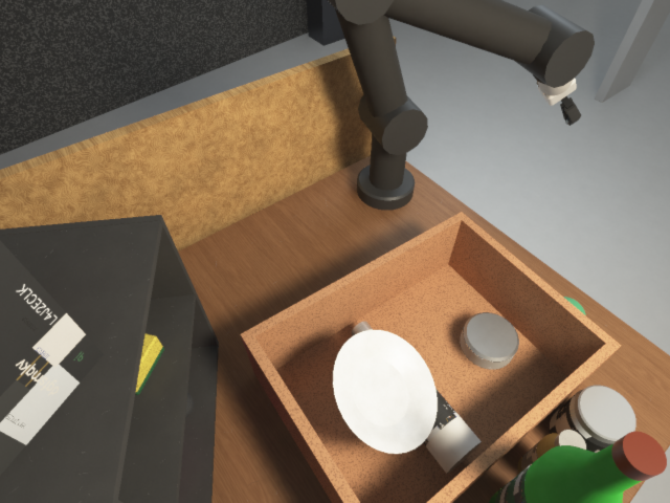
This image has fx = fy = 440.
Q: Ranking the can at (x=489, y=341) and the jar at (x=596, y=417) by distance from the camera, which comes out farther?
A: the can
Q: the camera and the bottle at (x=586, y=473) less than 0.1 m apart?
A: no
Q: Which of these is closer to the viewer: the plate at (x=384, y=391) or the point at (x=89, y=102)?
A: the plate at (x=384, y=391)
